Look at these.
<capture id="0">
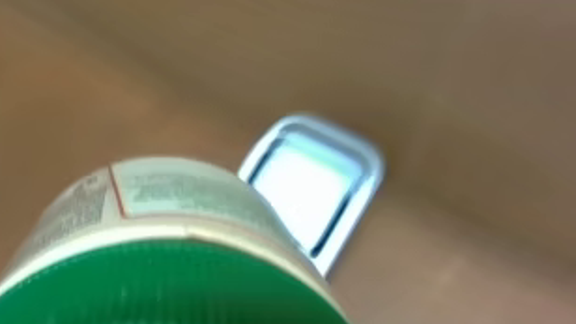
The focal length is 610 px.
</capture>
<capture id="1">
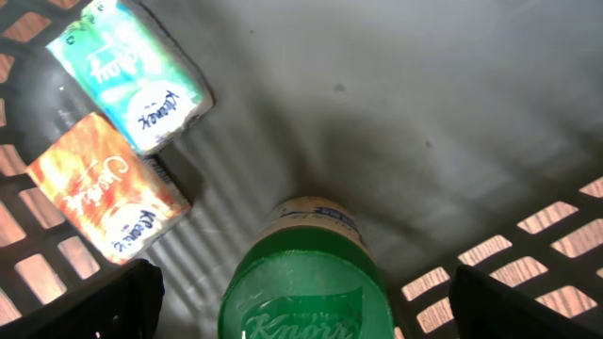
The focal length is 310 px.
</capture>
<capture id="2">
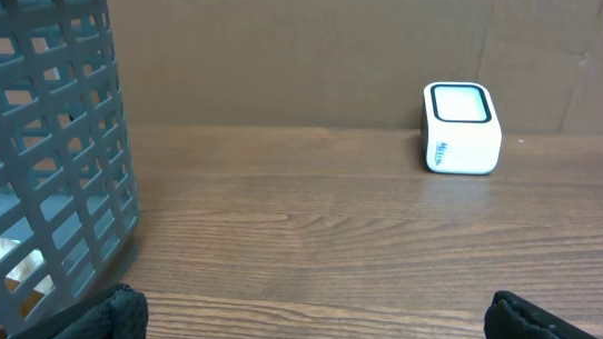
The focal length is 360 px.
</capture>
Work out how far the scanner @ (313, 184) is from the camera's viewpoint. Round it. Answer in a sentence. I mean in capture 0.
The scene depth at the scanner @ (313, 184) is 0.44 m.
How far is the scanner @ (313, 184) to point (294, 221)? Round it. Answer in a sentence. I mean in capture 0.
From the scanner @ (313, 184) to point (294, 221) it is 0.03 m.
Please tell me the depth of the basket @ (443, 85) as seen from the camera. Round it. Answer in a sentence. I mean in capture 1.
Seen from the camera, the basket @ (443, 85) lies at a depth of 0.18 m.
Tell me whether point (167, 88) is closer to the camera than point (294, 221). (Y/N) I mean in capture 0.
N
